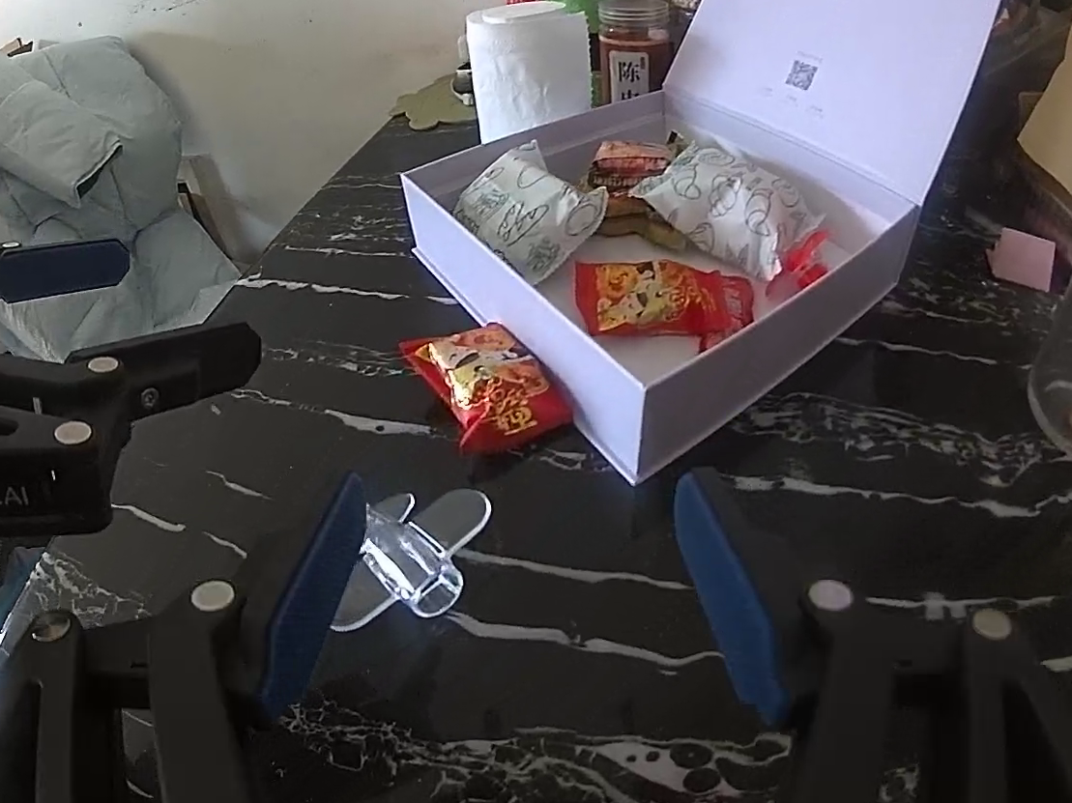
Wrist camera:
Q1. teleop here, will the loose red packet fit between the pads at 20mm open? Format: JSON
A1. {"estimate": false}

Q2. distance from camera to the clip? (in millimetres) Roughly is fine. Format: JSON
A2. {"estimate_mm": 219}

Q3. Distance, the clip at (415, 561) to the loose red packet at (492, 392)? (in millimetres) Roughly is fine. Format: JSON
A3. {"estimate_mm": 80}

